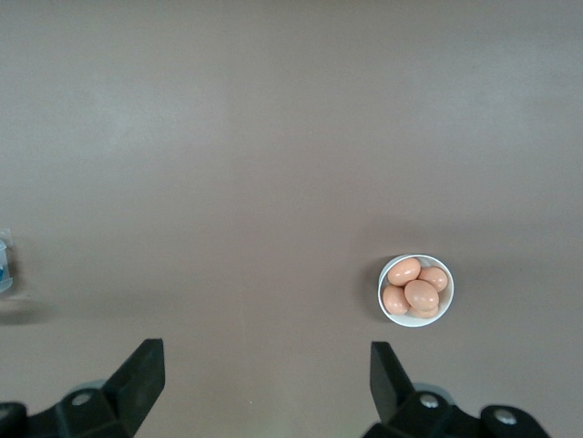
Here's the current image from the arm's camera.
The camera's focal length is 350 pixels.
Would nudging the camera rightward bring the egg located at column 405, row 271 closer to the middle of the view?
A) no
B) yes
Answer: B
Suppose the egg located at column 405, row 271 gets bumped leftward in the photo. Does that move it toward the centre?
A) no
B) yes
Answer: B
